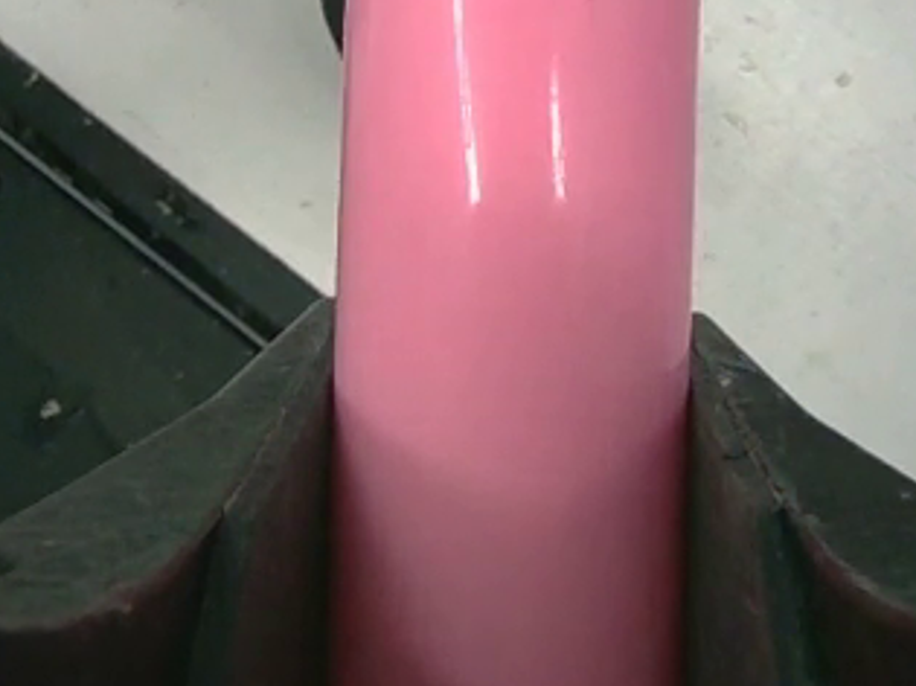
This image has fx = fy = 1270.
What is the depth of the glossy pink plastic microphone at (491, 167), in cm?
11.0
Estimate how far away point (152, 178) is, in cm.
56.2
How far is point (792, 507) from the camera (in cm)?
8.4
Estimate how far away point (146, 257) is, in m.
0.556
